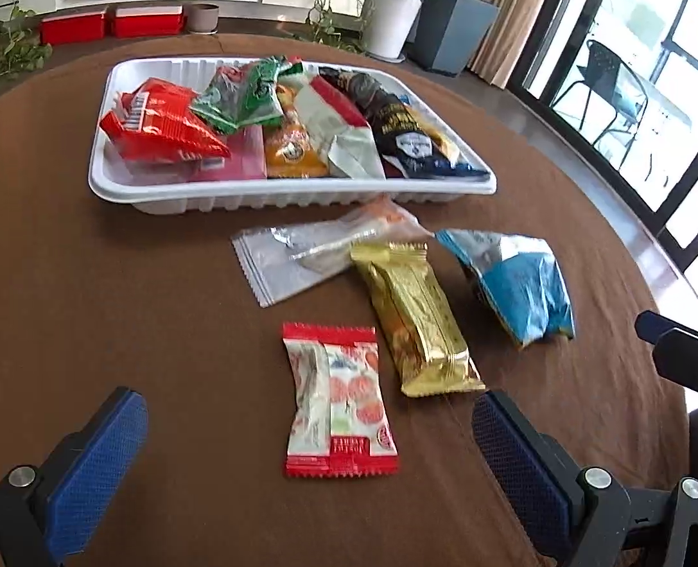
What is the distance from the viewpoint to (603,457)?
0.610 ft

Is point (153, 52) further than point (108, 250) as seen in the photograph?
Yes

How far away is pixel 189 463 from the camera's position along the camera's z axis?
131 millimetres

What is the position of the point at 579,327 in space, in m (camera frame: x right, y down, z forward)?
(0.169, 0.031, 0.253)

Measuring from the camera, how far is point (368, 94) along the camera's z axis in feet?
0.91

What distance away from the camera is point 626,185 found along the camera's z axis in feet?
6.57

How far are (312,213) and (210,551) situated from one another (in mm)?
190

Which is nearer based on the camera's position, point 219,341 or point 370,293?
point 219,341

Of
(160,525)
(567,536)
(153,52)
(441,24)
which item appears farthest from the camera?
(441,24)

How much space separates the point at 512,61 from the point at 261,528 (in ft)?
9.50

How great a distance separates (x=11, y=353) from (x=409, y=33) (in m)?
2.53

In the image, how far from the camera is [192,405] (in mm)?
146

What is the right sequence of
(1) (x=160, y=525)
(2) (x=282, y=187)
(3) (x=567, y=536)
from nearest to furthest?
(3) (x=567, y=536)
(1) (x=160, y=525)
(2) (x=282, y=187)

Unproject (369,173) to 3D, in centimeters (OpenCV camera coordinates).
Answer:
(1.4, -7.1, 24.8)

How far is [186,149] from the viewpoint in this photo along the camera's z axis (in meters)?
0.19

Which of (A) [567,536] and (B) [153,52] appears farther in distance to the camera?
(B) [153,52]

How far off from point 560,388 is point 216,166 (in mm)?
243

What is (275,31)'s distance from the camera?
177.0cm

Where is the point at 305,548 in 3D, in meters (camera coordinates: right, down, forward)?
(-0.014, 0.098, 0.123)

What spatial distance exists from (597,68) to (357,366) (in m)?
2.88

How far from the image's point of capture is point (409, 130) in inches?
9.84

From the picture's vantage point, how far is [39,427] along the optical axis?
115 millimetres

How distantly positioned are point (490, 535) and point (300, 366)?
0.12 meters
